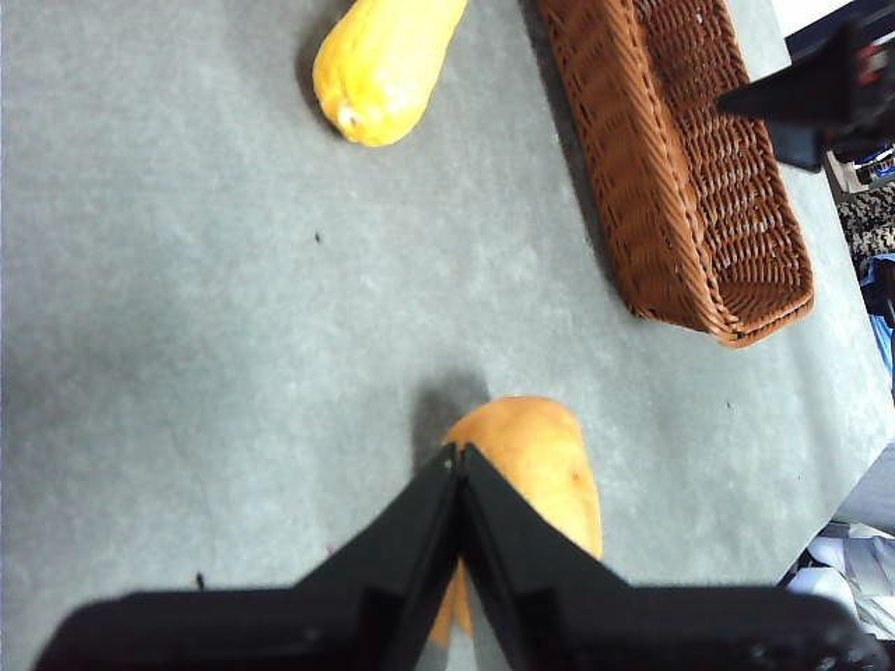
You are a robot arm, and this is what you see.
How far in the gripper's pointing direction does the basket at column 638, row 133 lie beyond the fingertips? 26.4 cm
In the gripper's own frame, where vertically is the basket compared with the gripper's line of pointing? up 5.3 cm
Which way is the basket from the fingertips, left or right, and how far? right 10.2 cm
